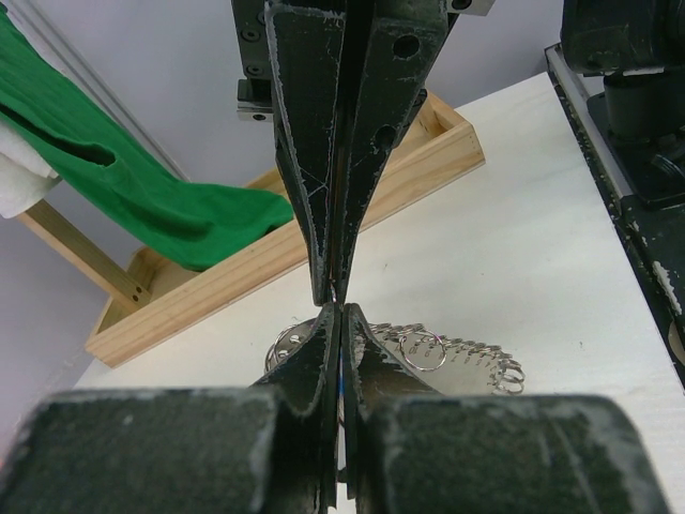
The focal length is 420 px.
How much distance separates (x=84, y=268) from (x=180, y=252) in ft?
0.521

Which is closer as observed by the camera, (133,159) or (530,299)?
(530,299)

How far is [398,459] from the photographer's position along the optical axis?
0.031 meters

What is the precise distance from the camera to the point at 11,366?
559mm

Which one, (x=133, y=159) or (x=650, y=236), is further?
(x=133, y=159)

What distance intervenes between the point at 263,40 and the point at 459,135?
0.367m

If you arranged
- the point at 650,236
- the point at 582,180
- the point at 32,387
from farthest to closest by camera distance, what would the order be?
the point at 32,387 > the point at 582,180 > the point at 650,236

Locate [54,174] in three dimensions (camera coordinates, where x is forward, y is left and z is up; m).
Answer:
(0.460, 0.329, 0.092)

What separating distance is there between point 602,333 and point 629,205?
124 mm

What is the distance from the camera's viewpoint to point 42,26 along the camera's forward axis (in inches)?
27.72

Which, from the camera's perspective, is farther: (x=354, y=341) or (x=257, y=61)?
(x=257, y=61)

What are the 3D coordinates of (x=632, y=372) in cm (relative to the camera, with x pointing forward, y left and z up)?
(24.6, -16.9, -6.9)

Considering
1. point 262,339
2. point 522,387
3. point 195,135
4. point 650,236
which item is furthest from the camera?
point 195,135

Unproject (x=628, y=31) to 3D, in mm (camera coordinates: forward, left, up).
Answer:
(287, -194, 156)

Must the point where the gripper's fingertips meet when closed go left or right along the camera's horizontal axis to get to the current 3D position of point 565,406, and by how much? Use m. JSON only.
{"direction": "right", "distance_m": 0.019}

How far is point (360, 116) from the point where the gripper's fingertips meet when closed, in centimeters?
6.6

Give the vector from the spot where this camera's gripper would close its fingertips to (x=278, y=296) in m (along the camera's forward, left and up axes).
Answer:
(0.349, 0.081, -0.028)

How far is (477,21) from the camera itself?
0.602 metres

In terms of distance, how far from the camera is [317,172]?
14.8cm

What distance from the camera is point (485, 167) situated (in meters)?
0.477

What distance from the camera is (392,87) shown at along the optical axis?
0.413ft

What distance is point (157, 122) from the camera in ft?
2.636

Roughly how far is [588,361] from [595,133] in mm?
262

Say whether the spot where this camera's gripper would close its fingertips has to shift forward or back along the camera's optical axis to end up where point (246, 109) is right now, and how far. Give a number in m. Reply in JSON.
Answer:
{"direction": "forward", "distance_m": 0.037}

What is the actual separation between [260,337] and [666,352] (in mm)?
356

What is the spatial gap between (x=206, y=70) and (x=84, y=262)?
1.250 ft

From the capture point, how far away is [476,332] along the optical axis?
1.053 feet
